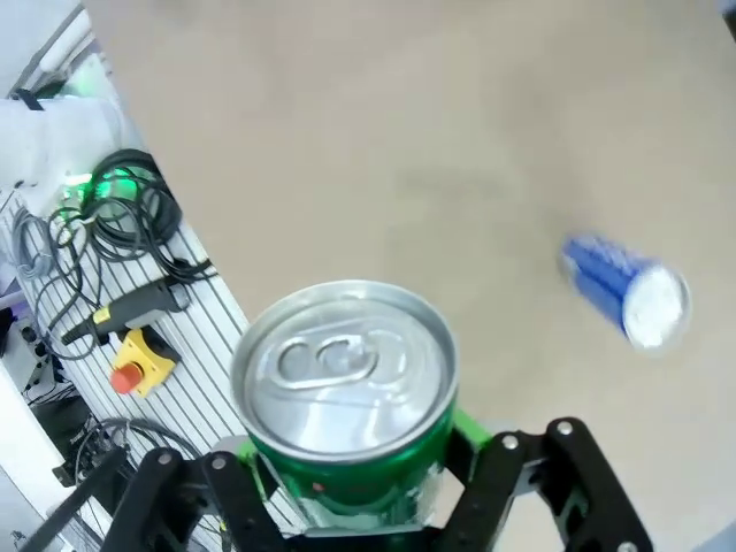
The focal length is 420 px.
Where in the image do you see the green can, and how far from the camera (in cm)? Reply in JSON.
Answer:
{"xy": [342, 390], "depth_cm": 9.5}

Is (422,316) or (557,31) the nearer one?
(422,316)

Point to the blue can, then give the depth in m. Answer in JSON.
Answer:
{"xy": [625, 294], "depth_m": 0.206}

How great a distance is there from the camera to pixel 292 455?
0.090 metres

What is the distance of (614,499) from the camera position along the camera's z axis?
0.074m

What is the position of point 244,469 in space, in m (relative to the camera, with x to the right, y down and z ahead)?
(-0.032, 0.048, 0.095)

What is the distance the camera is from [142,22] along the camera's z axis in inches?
12.31

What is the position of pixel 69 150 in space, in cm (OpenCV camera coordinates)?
(-37.0, -16.5, 39.6)

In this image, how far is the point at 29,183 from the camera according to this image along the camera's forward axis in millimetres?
359

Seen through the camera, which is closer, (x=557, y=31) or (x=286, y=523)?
(x=557, y=31)

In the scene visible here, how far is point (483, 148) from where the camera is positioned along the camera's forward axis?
312 millimetres

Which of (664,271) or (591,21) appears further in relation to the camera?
(591,21)

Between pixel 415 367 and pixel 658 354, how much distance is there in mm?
370

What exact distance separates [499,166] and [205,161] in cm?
25.8

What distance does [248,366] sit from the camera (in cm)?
10.3

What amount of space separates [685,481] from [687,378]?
0.171m

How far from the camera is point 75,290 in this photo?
0.521 metres

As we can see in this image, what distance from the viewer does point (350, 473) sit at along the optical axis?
3.60 inches

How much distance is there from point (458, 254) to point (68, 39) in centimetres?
178.5
